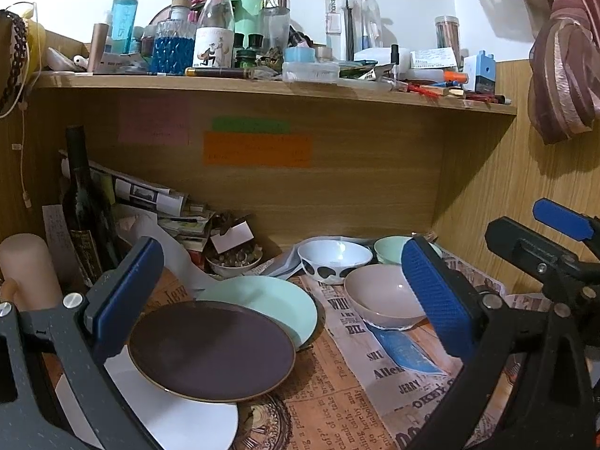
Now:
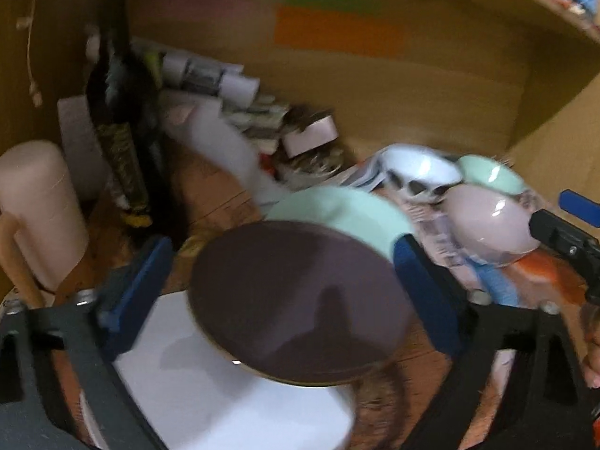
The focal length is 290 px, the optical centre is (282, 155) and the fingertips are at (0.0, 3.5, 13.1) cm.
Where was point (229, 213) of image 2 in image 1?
[166, 295]
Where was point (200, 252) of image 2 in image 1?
[140, 318]
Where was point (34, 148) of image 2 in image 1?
[27, 238]
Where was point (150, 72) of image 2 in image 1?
[105, 193]
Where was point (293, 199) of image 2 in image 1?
[220, 286]
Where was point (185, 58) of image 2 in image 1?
[130, 181]
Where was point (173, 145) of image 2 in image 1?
[123, 245]
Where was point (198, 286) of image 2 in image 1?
[138, 340]
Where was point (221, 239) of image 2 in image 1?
[158, 310]
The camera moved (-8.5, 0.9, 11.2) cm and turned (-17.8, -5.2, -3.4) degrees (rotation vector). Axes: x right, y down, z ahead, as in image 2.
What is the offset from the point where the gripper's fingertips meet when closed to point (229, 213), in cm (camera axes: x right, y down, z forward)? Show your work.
Match in image 1: (166, 295)
Lens distortion: too large to triangulate
Estimated depth ≈ 32.2 cm
Right of the camera ≈ -6.1 cm
Down from the camera ≈ 6.7 cm
Offset = (right, down, depth) − fingertips = (-6.1, 6.7, 32.2) − (0.0, 3.5, 13.1) = (-6.1, 3.2, 19.1) cm
Between the fingers? no
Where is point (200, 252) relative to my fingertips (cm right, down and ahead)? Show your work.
Match in image 1: (140, 318)
Lens distortion: too large to triangulate
Estimated depth ≈ 24.2 cm
Right of the camera ≈ -7.3 cm
Down from the camera ≈ 8.7 cm
Offset = (right, down, depth) − fingertips = (-7.3, 8.7, 24.2) − (0.0, 3.5, 13.1) = (-7.3, 5.2, 11.1) cm
Between the fingers? no
